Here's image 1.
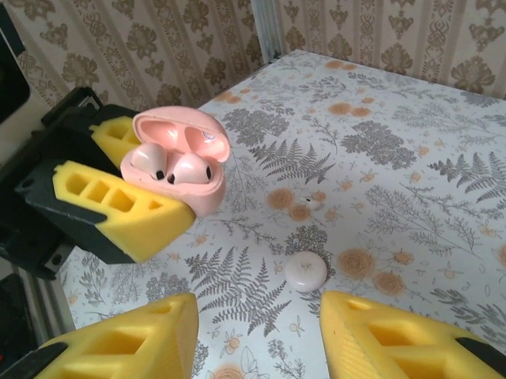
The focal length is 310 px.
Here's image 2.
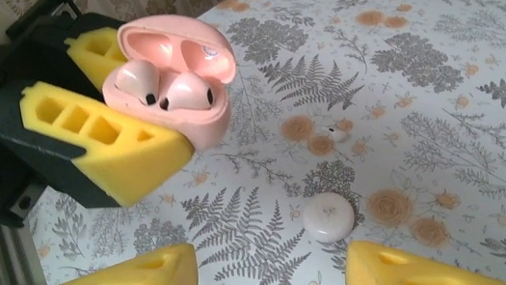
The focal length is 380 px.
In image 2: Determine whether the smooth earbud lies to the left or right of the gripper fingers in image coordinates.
left
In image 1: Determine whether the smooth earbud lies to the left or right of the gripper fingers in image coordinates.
left
